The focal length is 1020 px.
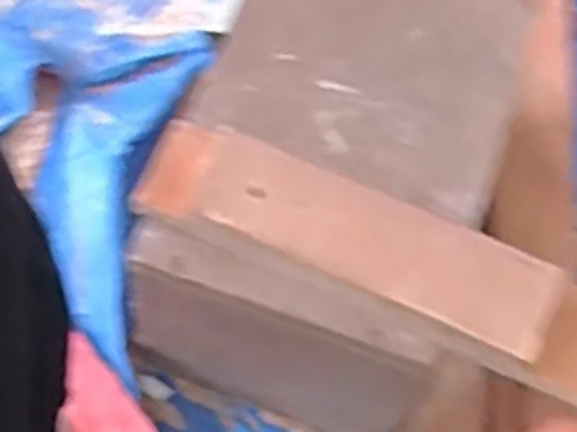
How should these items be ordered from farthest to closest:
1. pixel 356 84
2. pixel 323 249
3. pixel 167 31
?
pixel 167 31, pixel 356 84, pixel 323 249

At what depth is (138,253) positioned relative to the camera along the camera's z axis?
644 millimetres

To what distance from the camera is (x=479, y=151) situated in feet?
2.29

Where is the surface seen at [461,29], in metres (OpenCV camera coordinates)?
(0.118, -0.128, 0.723)

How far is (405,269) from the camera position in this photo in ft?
2.01

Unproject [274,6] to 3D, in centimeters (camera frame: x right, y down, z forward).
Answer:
(-1.0, -14.6, 71.7)

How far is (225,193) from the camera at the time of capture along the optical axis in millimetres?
621

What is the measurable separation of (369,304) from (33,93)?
1.396 ft

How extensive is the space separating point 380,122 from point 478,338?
165mm

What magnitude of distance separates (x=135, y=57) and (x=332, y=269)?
38.9cm

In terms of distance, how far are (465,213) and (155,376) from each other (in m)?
0.28

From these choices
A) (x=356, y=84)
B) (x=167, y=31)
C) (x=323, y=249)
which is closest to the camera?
(x=323, y=249)

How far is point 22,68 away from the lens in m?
0.91

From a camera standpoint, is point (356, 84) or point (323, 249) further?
point (356, 84)

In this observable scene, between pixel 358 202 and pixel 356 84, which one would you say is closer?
pixel 358 202

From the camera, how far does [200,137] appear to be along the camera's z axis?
639 mm

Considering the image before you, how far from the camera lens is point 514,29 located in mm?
726

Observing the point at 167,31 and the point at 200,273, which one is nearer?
the point at 200,273

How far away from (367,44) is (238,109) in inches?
3.92

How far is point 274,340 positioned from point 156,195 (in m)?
0.13

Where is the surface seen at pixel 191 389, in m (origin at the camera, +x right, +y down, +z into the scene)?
(-0.077, 0.137, 0.807)

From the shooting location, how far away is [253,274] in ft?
2.04

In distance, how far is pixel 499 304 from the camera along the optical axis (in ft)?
1.98
